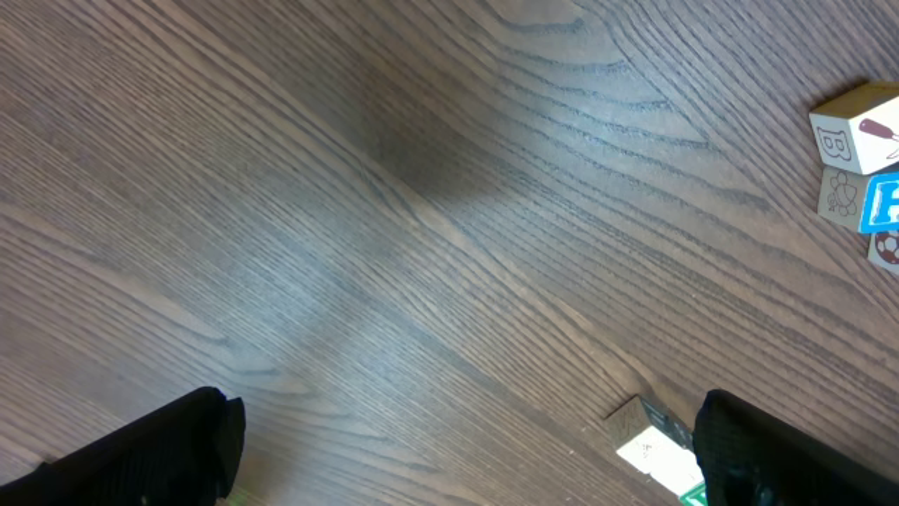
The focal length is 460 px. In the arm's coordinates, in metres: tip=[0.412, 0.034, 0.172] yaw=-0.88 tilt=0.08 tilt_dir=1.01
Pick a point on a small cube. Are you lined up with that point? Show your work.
Small cube: pixel (857, 120)
Where the gripper would land: (458, 196)
Offset right in the picture ≈ 0.181 m
Offset up in the picture ≈ 0.048 m
Picture right, in the arm's axes = (cos(yaw), sin(yaw)) = (cos(-0.88), sin(-0.88)) = (0.637, -0.771)
Picture up, in the arm's axes = (-sin(yaw), cos(yaw)) = (0.771, 0.637)
Move = offset right × picture right + offset up × picture up = 0.181 × (0.637, -0.771) + 0.048 × (0.771, 0.637) = (0.152, -0.109) m
Goal = tip + move = (0.412, 0.034) + (0.152, -0.109) = (0.564, -0.075) m
Length of the move = √(0.152² + (-0.109)²) = 0.187 m
Lined up (within 0.02 m)? 0.187 ≥ 0.02, so no
